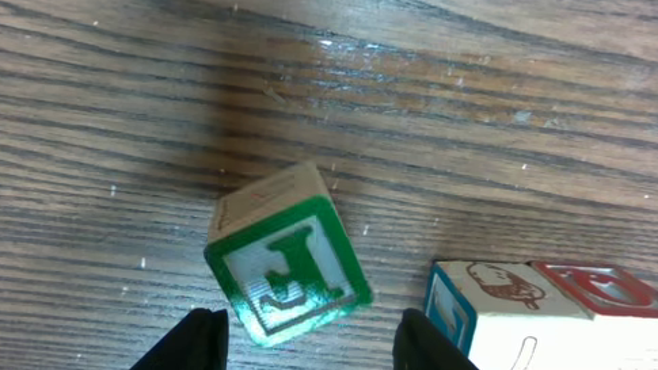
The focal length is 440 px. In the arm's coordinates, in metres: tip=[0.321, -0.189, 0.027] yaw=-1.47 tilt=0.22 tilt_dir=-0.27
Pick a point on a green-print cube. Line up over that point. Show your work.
Green-print cube: at (277, 252)
Where the gripper would land: (291, 332)
Error right in the picture ≈ -0.003 m
Error up in the picture ≈ 0.018 m
Picture right, in the arm's axes = (cos(yaw), sin(yaw)) = (cos(-1.47), sin(-1.47)) = (0.101, -0.995)
Picture up, in the arm's axes = (-sin(yaw), cos(yaw)) = (0.995, 0.101)
Move = error right × picture right + error up × picture up = -0.003 × (0.101, -0.995) + 0.018 × (0.995, 0.101) = (0.018, 0.005) m
Target = tip + move = (0.321, -0.189) + (0.018, 0.005) = (0.339, -0.184) m
Length of the move = √(0.018² + 0.005²) = 0.019 m
Already lined up (within 0.02 m)? 0.019 < 0.02, so yes
